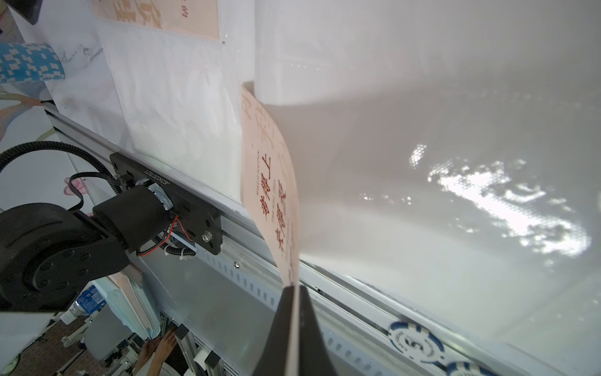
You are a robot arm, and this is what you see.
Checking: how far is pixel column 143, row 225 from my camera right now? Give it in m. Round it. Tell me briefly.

The range from the camera to pixel column 143, row 225 is 0.23 meters.

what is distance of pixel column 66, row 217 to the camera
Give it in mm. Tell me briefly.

The distance between the lens and pixel column 66, row 217 is 185 millimeters.

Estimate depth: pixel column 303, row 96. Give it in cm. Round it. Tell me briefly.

The distance from the camera to pixel column 303, row 96 is 12 centimeters.

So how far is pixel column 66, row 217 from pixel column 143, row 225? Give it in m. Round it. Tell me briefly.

Taking depth into account, pixel column 66, row 217 and pixel column 143, row 225 are 0.06 meters apart.

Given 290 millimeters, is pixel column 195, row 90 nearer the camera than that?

yes

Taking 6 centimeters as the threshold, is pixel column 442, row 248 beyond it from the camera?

yes

